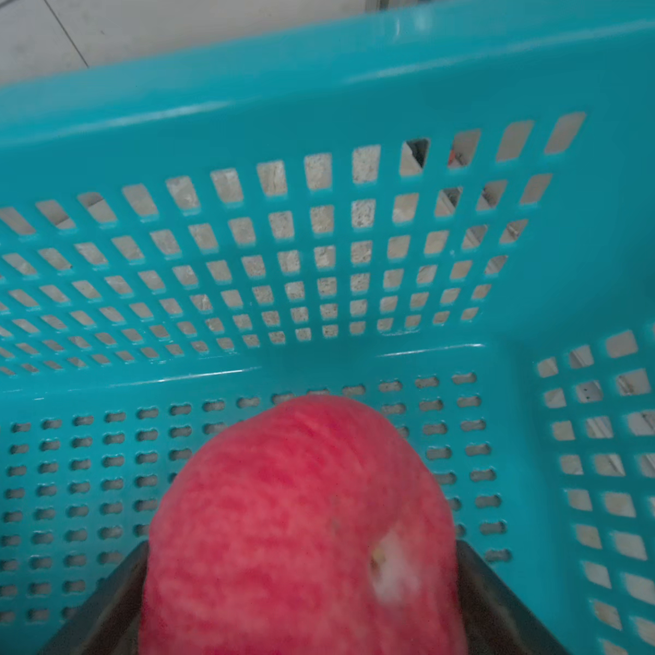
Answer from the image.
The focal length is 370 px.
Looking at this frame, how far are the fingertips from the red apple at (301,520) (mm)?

About 35 mm straight-line.

